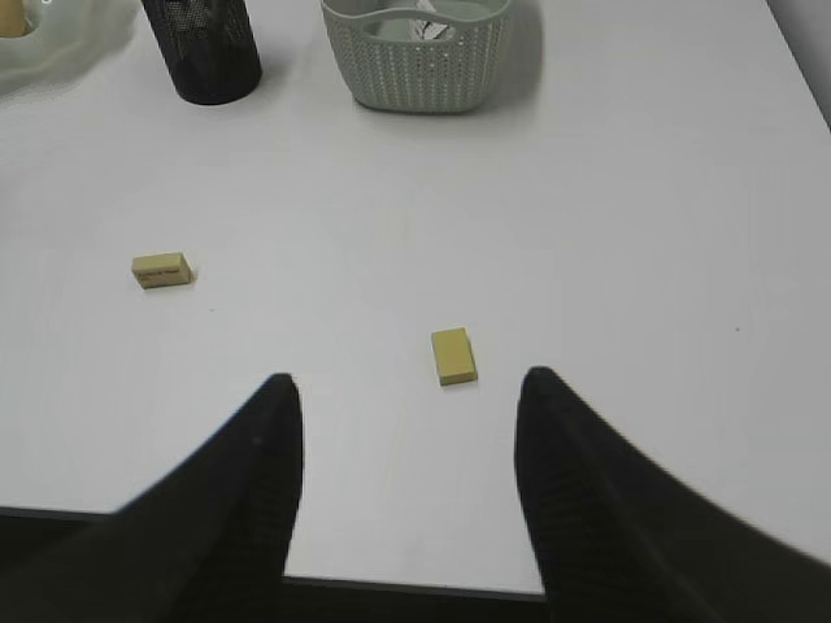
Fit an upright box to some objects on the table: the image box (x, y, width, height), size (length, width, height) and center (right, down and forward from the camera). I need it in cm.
small yellow block: [132, 253, 60, 36], [3.2, 1.1, 2.1], [-16.6, -2.6, 42.3] cm

